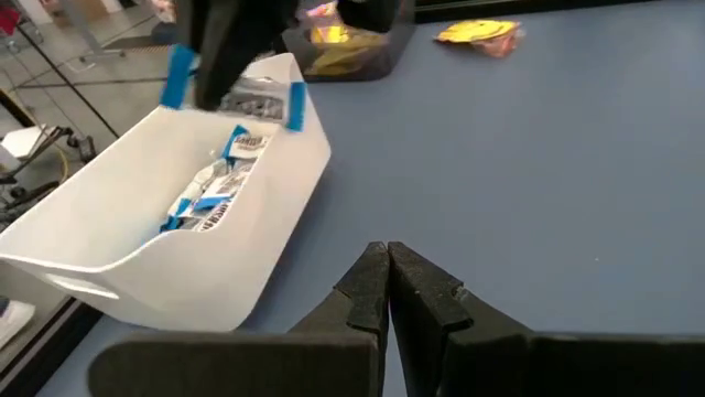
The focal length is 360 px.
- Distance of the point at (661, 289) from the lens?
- 18.8 cm
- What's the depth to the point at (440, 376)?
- 6.3 cm
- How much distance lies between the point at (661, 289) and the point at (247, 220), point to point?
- 22.6 cm
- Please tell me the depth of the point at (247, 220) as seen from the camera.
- 19.6 cm
